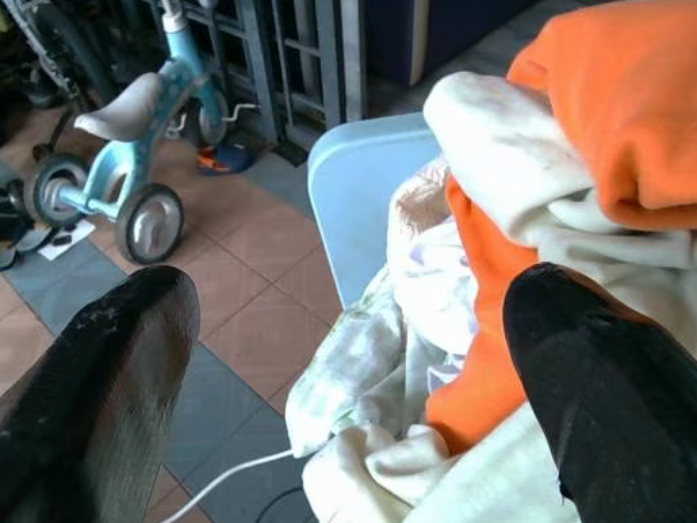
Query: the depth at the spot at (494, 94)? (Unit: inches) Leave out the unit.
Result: 8.0
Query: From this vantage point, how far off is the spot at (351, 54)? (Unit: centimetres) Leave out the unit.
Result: 119.9
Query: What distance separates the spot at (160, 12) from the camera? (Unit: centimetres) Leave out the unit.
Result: 127.3
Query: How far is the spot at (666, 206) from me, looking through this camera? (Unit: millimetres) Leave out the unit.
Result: 142
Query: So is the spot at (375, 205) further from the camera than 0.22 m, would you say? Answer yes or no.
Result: yes
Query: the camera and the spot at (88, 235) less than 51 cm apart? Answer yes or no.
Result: no
